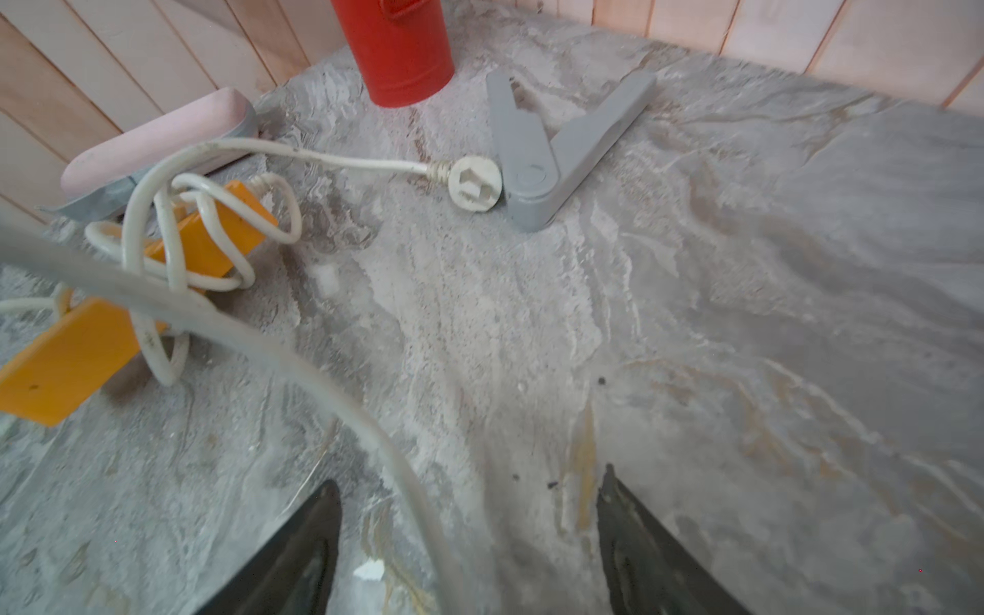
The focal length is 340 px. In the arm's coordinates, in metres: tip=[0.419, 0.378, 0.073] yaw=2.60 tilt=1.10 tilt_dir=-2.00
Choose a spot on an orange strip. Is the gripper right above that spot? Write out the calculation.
Orange strip: at (69, 351)
Where the gripper would land: (502, 520)
Error right in the picture ~ -0.219 m
Error up in the picture ~ 0.069 m
Picture right, in the arm's axes = (cos(yaw), sin(yaw)) = (cos(2.60), sin(2.60)) = (-0.857, 0.516)
Picture up, in the arm's axes = (-sin(yaw), cos(yaw)) = (-0.516, -0.857)
Move = error right * picture right + error up * picture up = -0.219 * (-0.857, 0.516) + 0.069 * (-0.516, -0.857) = (0.152, -0.172) m
Target = tip + move = (0.419, 0.378) + (0.152, -0.172) = (0.571, 0.206) m
Distance to move = sqrt(0.152**2 + (-0.172)**2) = 0.230 m
Lined up (within 0.02 m)? 0.230 >= 0.02, so no
